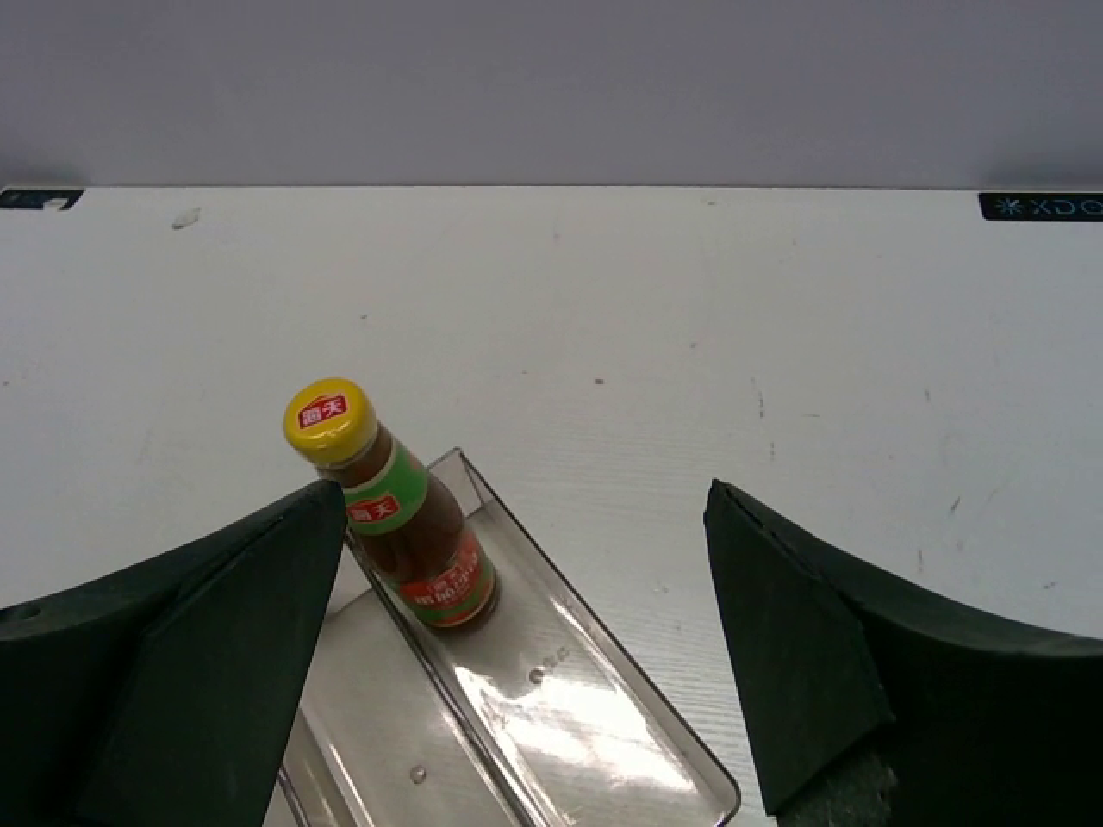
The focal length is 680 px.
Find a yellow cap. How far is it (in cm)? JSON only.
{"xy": [331, 422], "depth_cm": 24.6}
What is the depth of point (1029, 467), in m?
0.398
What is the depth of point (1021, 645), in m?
0.063
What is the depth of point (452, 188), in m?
0.634
